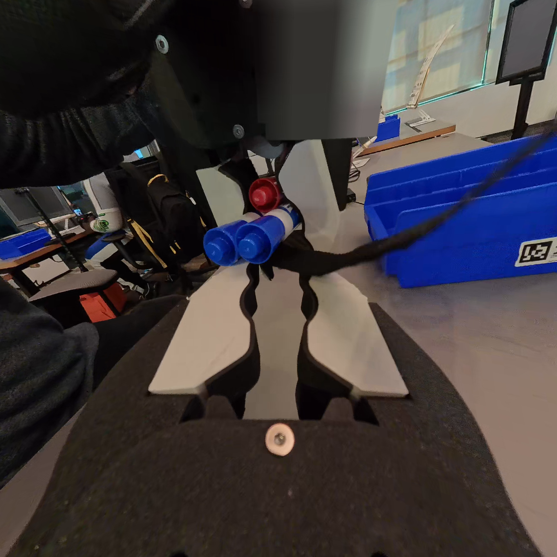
point (414, 390)-to-point (179, 172) depth gap (cm)	7.8
measured depth of point (42, 378) (cm)	26.9
point (464, 99) camera range (cm)	356.2
depth gap point (28, 450) vs point (242, 173) (cm)	9.5
